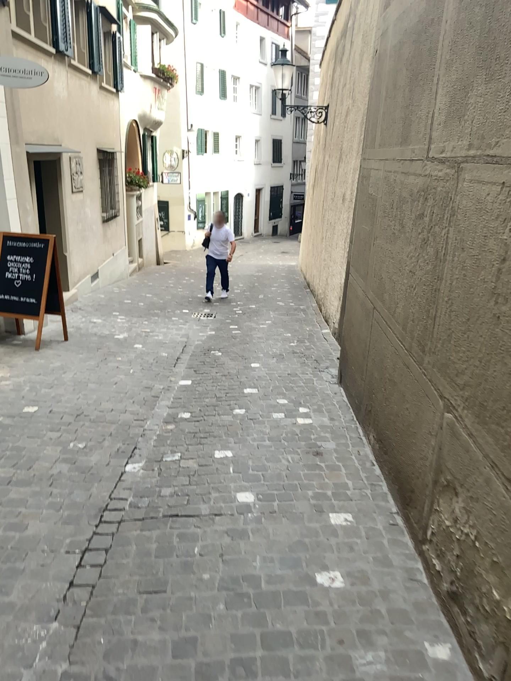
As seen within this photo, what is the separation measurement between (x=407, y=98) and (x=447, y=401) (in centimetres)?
182

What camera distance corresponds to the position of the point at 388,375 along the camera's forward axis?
3.19 meters

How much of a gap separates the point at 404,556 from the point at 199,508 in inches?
38.7

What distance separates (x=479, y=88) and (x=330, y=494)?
198 centimetres

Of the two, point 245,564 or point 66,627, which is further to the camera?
point 245,564

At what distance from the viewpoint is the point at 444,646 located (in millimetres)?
1901

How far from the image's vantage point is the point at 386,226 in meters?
3.43

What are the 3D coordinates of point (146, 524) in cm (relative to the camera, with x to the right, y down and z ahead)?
(-50, 89, 263)

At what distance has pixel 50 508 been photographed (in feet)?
9.00

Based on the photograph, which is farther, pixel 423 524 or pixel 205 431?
pixel 205 431

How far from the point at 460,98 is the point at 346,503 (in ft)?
6.27

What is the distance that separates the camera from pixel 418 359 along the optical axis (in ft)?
8.60

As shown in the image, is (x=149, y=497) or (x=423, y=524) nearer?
(x=423, y=524)

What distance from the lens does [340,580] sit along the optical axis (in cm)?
226

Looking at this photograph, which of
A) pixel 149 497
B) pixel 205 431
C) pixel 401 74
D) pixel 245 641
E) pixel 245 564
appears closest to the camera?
pixel 245 641

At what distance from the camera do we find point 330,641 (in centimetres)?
193

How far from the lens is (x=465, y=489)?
6.28 feet

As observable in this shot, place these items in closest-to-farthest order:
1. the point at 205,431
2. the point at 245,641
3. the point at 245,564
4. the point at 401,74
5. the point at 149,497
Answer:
the point at 245,641
the point at 245,564
the point at 149,497
the point at 401,74
the point at 205,431

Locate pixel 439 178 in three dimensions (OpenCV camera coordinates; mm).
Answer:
(791, -663, 2428)

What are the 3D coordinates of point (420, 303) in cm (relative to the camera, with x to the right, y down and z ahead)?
(77, -14, 262)

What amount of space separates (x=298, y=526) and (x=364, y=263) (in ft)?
7.14

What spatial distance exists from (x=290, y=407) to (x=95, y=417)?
1.41m

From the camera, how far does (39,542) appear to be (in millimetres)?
2467
